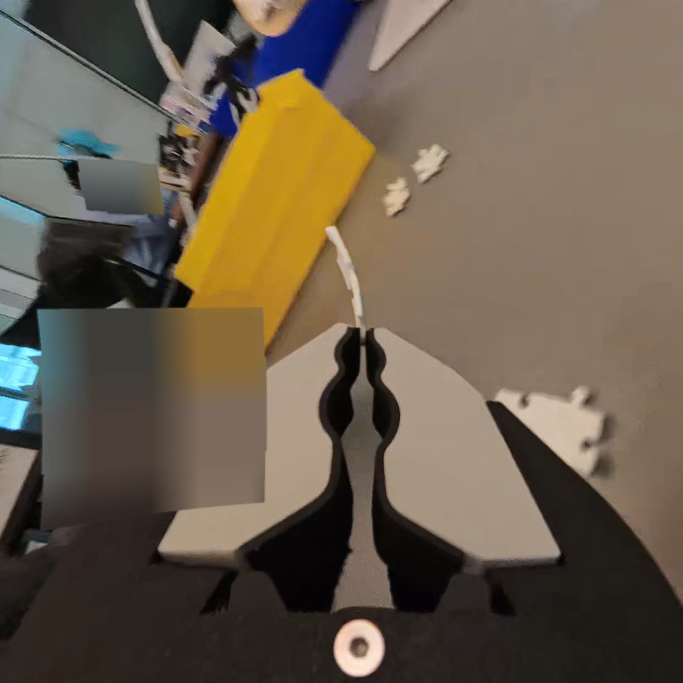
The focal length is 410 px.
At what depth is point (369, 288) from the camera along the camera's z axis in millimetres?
351

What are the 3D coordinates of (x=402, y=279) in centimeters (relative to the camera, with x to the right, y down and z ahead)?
(4.9, -4.7, 31.5)

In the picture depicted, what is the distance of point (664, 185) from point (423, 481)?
0.614 ft

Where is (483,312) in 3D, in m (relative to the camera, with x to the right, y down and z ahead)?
(0.084, -0.016, 0.234)

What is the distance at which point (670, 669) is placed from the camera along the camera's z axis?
46 millimetres

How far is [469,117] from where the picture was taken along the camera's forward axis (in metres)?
0.320

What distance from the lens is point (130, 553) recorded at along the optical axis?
0.063 m

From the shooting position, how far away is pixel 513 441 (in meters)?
0.081

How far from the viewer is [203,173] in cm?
183.5

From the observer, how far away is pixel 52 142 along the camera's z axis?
14.471 ft

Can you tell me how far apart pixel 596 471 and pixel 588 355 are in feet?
0.165

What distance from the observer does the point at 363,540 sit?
247 millimetres

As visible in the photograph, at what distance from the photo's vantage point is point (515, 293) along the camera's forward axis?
0.220 metres

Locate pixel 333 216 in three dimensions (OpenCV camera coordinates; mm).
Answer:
(-6, -136, 460)
